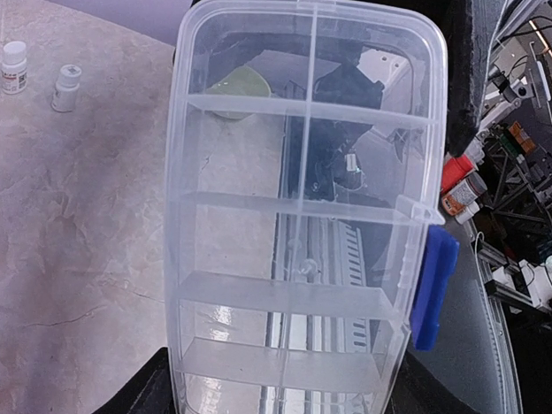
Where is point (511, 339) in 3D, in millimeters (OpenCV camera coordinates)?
(521, 291, 509)

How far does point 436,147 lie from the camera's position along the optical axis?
0.06m

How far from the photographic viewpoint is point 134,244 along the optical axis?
0.841 feet

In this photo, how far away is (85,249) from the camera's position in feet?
0.75

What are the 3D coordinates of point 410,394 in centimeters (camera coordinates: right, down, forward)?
(3.4, 4.7, 6.3)

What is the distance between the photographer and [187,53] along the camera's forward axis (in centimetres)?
6.4

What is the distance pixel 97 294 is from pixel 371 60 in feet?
0.80

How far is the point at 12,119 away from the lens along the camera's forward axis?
0.811ft

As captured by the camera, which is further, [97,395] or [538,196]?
[538,196]

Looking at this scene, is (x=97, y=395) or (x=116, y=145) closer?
(x=97, y=395)

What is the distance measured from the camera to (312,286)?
0.08m

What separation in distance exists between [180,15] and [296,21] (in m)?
0.58

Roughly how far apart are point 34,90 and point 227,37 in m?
0.37

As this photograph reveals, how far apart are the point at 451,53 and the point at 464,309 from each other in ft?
1.75

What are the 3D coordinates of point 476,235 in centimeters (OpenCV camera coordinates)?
(51.0, 7.3, 68.3)

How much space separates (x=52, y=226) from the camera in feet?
0.73

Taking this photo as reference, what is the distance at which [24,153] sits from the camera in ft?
0.78

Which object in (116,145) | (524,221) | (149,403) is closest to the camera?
(149,403)

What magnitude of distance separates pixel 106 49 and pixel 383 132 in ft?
1.59

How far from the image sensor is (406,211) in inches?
2.75

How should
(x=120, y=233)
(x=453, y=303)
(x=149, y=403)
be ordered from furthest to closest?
(x=453, y=303)
(x=120, y=233)
(x=149, y=403)

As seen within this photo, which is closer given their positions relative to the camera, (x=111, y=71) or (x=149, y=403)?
(x=149, y=403)

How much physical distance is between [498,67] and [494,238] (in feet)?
8.46
